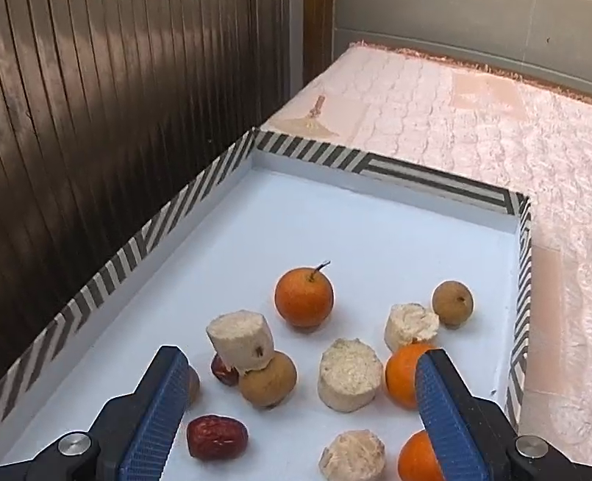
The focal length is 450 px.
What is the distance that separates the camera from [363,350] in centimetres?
21.6

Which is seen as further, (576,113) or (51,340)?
(576,113)

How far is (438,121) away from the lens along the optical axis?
0.467 meters

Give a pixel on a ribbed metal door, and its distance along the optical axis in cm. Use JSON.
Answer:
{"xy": [11, 100], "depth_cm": 30.4}

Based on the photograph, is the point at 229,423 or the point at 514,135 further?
the point at 514,135

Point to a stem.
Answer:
(320, 268)

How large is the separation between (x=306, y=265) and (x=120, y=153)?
0.925ft

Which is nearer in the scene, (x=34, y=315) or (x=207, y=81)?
(x=34, y=315)

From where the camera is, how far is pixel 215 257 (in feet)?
0.964

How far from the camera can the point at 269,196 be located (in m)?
0.346

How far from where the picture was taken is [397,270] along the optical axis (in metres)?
0.287

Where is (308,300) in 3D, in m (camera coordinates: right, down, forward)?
(0.006, 0.031, 0.234)

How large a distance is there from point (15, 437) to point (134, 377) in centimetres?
7.4

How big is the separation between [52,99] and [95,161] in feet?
0.295

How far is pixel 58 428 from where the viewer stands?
7.62 inches

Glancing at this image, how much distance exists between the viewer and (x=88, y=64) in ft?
1.232

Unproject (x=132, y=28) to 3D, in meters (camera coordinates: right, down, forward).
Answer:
(-0.170, -0.221, 0.414)

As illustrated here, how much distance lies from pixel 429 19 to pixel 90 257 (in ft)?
2.291

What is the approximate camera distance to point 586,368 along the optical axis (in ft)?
0.737
